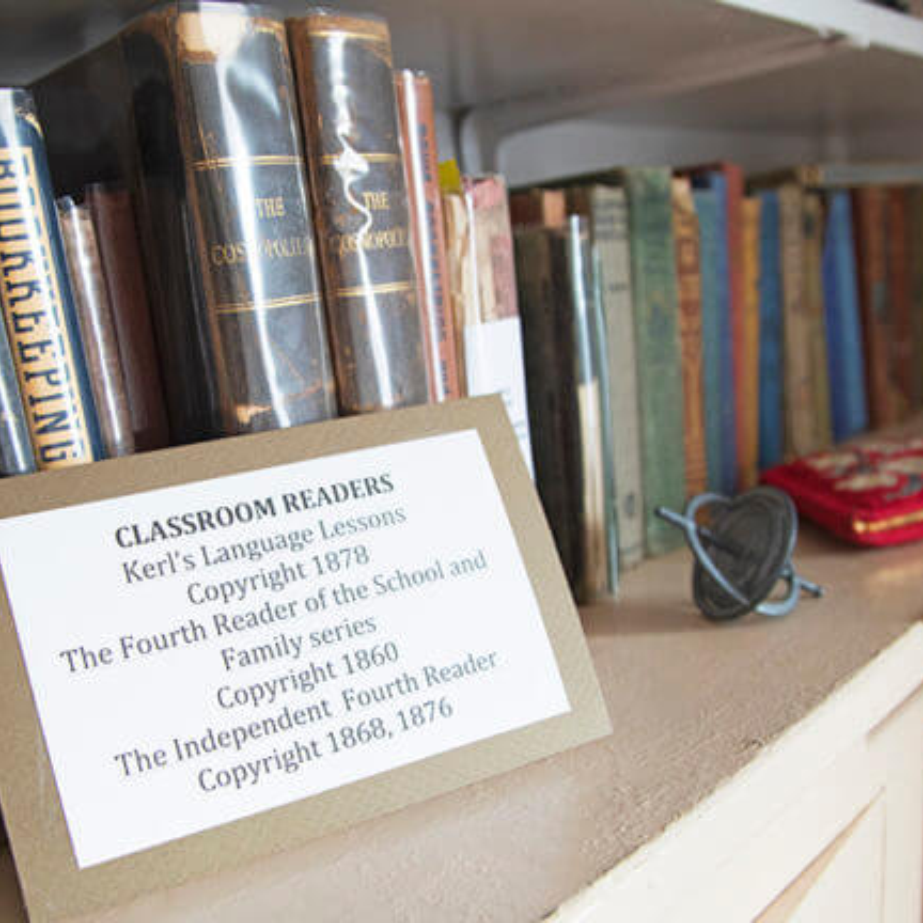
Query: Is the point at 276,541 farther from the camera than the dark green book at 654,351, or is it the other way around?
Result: That would be the dark green book at 654,351.
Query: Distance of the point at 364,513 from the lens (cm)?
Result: Roughly 33.9 cm.
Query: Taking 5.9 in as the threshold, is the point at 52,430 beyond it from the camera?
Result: Yes
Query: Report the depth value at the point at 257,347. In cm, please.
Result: Close to 33.8 cm.
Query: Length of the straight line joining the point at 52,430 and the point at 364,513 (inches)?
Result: approx 4.0 in
